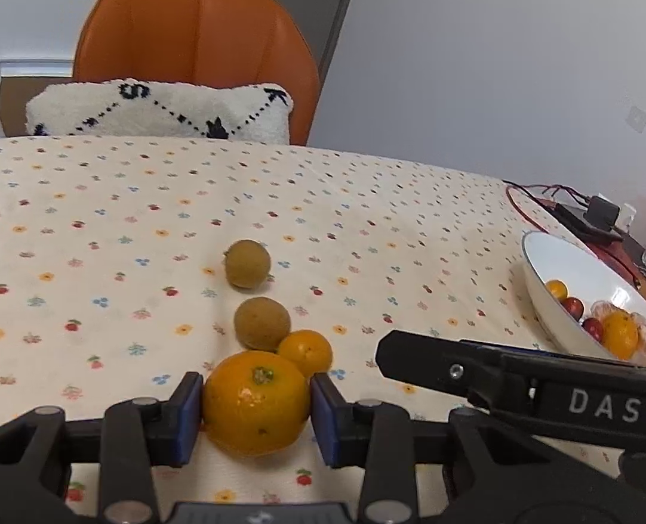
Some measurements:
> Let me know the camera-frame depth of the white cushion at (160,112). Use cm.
The white cushion at (160,112) sits 62.6 cm from the camera.
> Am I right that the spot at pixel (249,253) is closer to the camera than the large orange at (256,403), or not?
no
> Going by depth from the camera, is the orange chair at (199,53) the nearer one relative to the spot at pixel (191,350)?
no
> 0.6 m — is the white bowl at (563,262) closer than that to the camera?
yes
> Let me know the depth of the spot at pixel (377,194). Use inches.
The camera sees the spot at pixel (377,194) at a depth of 17.1 in.
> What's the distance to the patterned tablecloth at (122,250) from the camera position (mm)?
In this image, the depth of the patterned tablecloth at (122,250) is roughly 236 mm.
